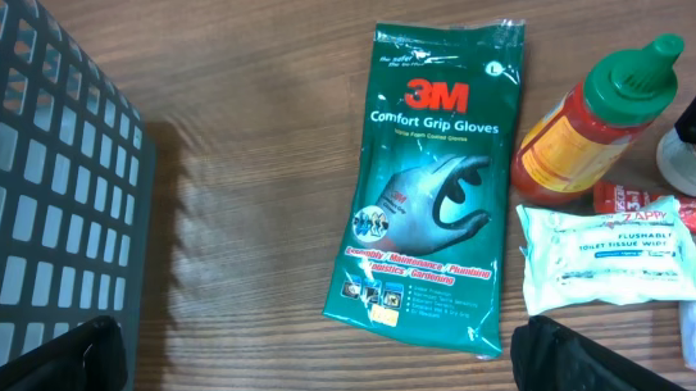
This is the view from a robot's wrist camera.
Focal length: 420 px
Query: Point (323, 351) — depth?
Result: 35 centimeters
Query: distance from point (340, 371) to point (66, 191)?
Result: 25 centimeters
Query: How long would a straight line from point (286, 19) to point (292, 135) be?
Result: 14 centimeters
